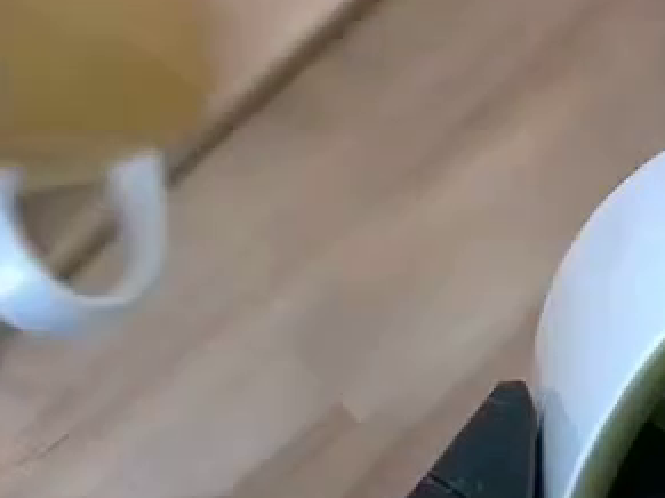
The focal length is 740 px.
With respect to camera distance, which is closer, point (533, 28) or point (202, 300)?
point (533, 28)

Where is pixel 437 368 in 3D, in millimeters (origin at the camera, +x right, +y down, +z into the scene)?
(43, 49, 299)

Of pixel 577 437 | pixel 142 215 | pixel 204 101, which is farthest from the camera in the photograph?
pixel 204 101

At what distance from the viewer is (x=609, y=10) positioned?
268 mm

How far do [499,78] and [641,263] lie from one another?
0.680 ft

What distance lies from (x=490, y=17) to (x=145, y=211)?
145 mm

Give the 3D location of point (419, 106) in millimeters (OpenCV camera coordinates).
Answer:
(34, -56, 291)

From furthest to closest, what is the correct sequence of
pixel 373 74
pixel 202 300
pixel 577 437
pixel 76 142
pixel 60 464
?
pixel 60 464
pixel 202 300
pixel 373 74
pixel 76 142
pixel 577 437

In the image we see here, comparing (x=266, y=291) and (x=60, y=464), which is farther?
(x=60, y=464)

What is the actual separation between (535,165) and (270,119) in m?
0.107

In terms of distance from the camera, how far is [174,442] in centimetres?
33.3

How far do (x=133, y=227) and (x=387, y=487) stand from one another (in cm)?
15.3

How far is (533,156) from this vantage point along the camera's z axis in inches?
11.05

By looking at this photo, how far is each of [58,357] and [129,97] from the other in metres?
0.165

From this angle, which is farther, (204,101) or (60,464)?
(60,464)

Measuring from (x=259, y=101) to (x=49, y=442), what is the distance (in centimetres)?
17.5

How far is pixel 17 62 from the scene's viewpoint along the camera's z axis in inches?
6.74

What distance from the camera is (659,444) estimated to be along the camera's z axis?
7.7 centimetres

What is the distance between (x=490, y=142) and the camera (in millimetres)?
285

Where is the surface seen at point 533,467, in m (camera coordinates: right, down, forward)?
(0.021, 0.023, 0.075)

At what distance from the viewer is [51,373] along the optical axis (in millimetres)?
345

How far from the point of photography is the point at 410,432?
304mm

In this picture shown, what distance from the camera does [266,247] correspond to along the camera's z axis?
314mm
